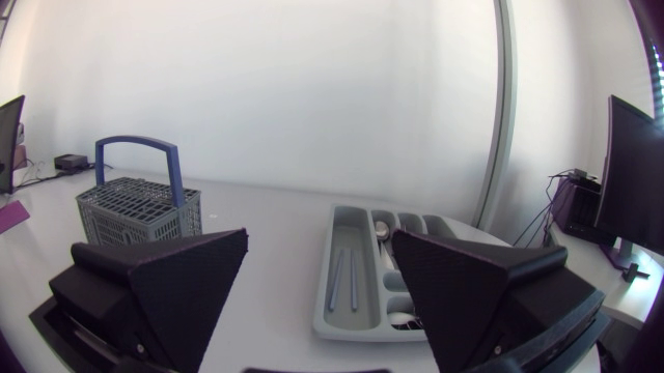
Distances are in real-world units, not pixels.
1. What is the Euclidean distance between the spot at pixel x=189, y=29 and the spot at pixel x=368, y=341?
1038 millimetres
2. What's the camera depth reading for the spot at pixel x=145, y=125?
751 millimetres
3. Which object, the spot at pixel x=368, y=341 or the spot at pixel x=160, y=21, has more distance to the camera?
the spot at pixel x=160, y=21
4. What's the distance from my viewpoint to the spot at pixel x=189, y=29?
669 millimetres
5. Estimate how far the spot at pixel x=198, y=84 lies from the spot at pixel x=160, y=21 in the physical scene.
391 millimetres
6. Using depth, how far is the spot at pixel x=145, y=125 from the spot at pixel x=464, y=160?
1290 millimetres
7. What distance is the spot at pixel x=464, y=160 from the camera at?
812 millimetres
